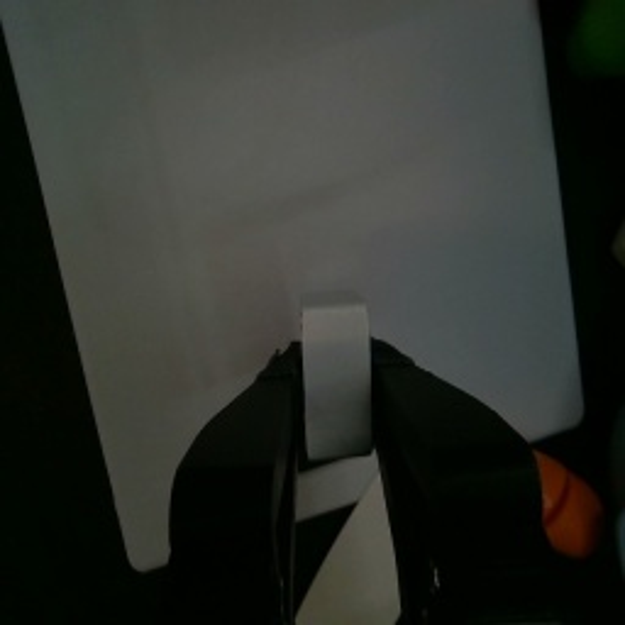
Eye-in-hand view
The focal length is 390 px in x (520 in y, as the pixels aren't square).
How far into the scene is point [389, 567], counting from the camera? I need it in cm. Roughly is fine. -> Point [389, 567] sits about 24 cm away.
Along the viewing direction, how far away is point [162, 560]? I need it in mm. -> Looks like 218 mm.
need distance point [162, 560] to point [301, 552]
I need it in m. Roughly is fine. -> That's roughly 0.08 m.
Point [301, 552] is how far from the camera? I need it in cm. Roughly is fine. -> That's 24 cm.
